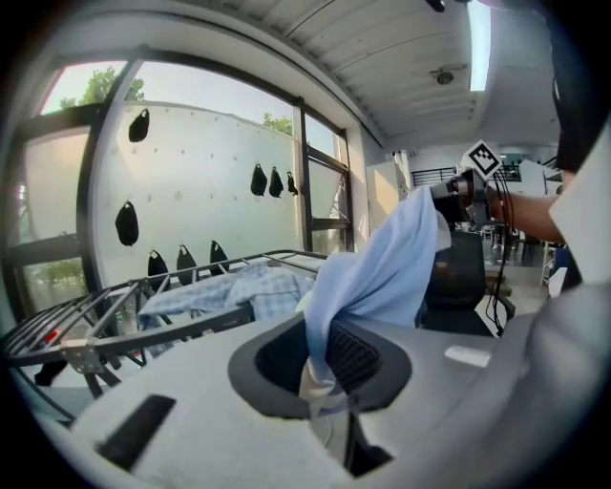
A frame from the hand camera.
Input: 90 centimetres: is the spot at pixel (x=319, y=156) farther than that from the camera?
a) Yes b) No
Output: a
Input: Range to the spot at pixel (x=361, y=133)?
a) 171 centimetres b) 358 centimetres
Output: a
Input: What depth does the camera see the spot at pixel (x=186, y=251) at?
a) 9 centimetres b) 37 centimetres c) 77 centimetres d) 18 centimetres
Output: c
